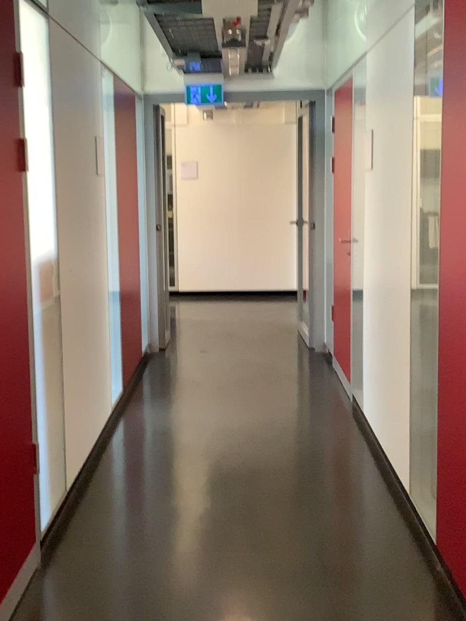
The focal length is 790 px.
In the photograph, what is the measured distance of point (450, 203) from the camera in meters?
2.71

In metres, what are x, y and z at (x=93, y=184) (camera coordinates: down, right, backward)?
(-0.70, -0.77, -4.34)

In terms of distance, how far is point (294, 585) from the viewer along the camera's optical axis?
9.51 feet

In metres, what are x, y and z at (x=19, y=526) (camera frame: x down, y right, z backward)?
(0.78, -0.77, -2.87)

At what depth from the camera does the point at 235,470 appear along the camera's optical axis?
4044mm

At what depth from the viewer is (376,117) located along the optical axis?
414cm

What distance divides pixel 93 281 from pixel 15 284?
5.06 feet

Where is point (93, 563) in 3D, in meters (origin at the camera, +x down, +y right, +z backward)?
(0.96, -0.53, -3.04)

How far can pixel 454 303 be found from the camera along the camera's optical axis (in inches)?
106

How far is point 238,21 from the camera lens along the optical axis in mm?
3746

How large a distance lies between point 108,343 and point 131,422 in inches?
19.7

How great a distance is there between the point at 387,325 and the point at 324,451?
30.6 inches

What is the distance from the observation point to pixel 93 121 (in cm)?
433

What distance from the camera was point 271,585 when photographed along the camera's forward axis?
2.90 meters

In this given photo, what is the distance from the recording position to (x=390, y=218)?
12.6 feet
